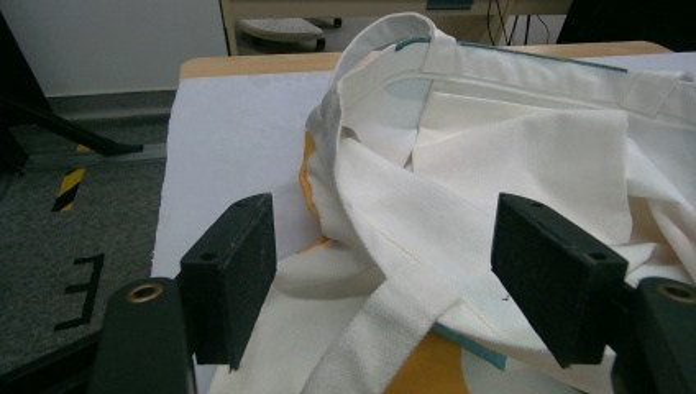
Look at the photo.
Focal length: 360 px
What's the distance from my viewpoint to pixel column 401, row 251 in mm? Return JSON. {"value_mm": 165}
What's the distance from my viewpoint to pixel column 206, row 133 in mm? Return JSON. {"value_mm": 312}
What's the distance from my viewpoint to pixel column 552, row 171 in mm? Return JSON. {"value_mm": 260}
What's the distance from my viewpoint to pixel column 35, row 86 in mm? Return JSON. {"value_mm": 1021}
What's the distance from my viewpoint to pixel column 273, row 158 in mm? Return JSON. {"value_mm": 295}
